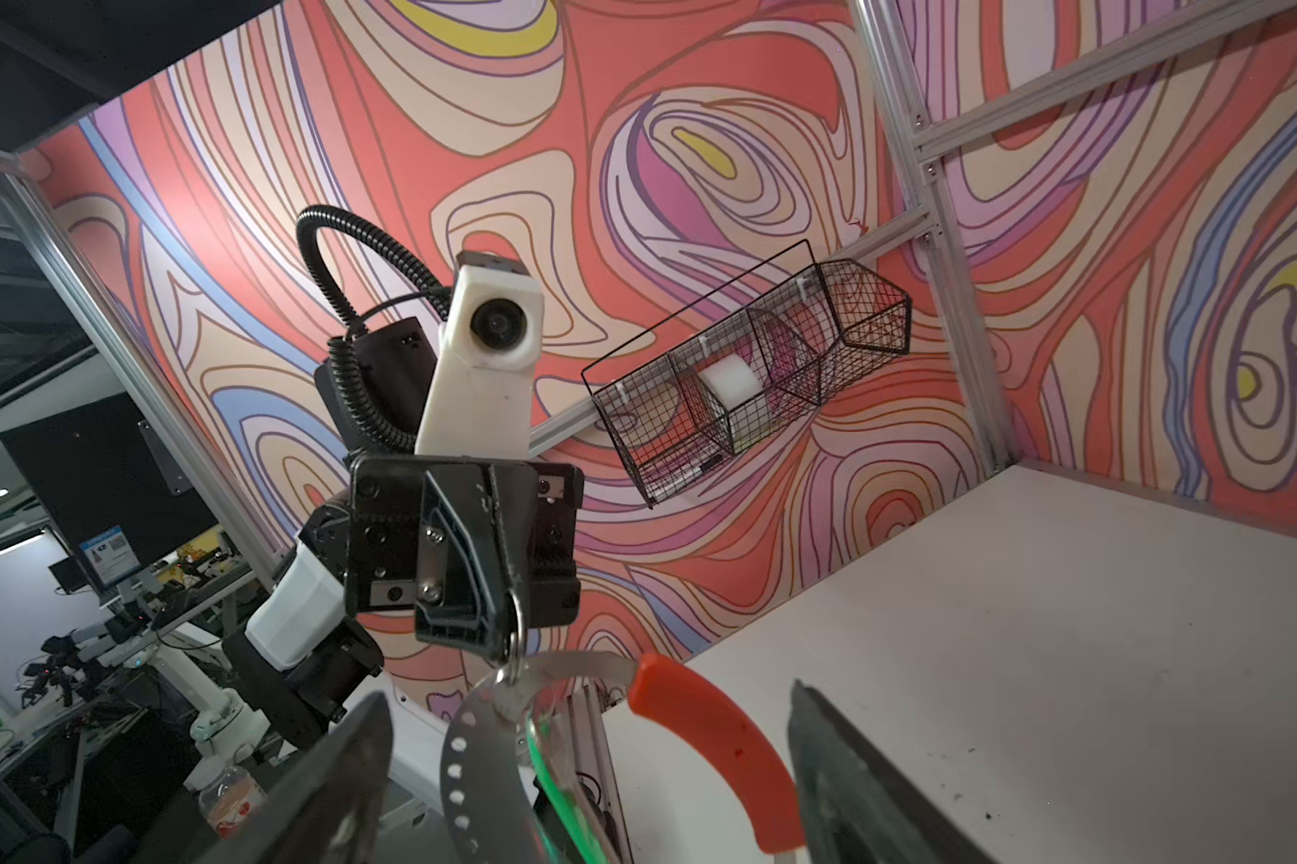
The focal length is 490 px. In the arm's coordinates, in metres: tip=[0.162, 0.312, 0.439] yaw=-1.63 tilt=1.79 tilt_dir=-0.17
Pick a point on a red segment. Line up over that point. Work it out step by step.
Red segment: pixel (714, 758)
Spot straight below the gripper: below the picture
Gap right in the picture ≈ 0.016 m
Gap up in the picture ≈ 0.031 m
Picture right, in the arm's axes = (cos(yaw), sin(yaw)) = (cos(-1.63), sin(-1.63)) = (-0.059, -0.998)
Picture up, in the arm's axes = (-sin(yaw), cos(yaw)) = (0.998, -0.059)
Move = gap right · picture right + gap up · picture up = 0.016 · (-0.059, -0.998) + 0.031 · (0.998, -0.059) = (0.030, -0.018) m
Target = tip + move = (0.162, 0.312) + (0.030, -0.018) = (0.192, 0.294) m
Length of the move = √(0.030² + (-0.018)²) = 0.035 m
Lined up before moving (within 0.02 m)? 0.035 ≥ 0.02, so no
